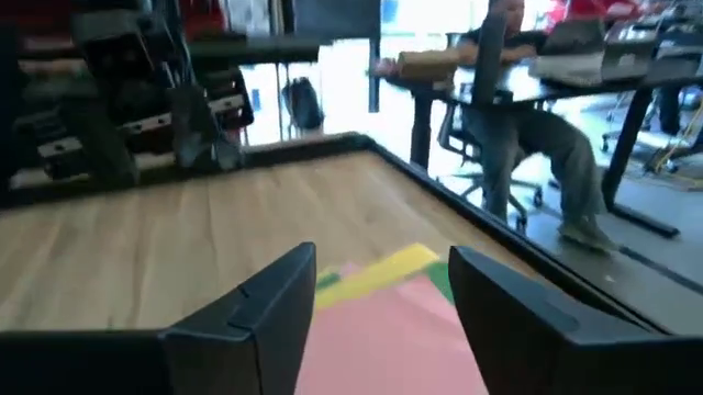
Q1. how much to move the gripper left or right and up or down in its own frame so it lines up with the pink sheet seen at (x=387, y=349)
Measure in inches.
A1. 0.9 in right, 7.6 in down.

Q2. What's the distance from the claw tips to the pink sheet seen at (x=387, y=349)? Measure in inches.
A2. 10.1 in.

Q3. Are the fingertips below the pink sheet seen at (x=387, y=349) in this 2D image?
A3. No.

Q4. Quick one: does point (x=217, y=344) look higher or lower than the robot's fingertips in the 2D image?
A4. Lower.

